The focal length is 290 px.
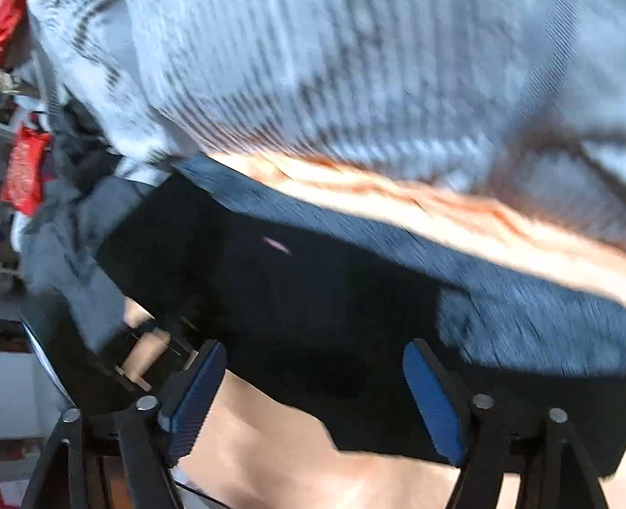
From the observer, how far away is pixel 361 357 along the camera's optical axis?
263 millimetres

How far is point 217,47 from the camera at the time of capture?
20.7cm

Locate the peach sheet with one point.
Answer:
[321, 488]

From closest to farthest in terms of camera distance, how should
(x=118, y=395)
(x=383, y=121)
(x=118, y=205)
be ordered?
(x=118, y=395) < (x=383, y=121) < (x=118, y=205)

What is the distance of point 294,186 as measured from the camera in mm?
335

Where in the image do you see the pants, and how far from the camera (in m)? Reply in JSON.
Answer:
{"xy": [321, 306], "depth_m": 0.294}

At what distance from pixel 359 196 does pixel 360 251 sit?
6.0 centimetres

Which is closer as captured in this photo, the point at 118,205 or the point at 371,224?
the point at 371,224

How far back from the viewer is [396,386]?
0.791 feet

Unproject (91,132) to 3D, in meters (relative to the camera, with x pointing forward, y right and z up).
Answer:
(0.464, -0.499, 0.286)

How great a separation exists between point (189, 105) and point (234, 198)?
13.6 centimetres

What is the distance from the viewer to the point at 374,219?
298 mm

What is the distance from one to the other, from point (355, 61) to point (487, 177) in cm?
14.2

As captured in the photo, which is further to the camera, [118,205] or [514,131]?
[118,205]

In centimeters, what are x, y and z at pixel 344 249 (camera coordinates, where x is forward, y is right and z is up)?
(30.4, 3.3, 0.6)

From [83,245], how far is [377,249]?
25.83 inches

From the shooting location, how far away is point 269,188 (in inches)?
13.70

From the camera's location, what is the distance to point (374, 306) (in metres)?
0.276

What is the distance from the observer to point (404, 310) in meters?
0.263
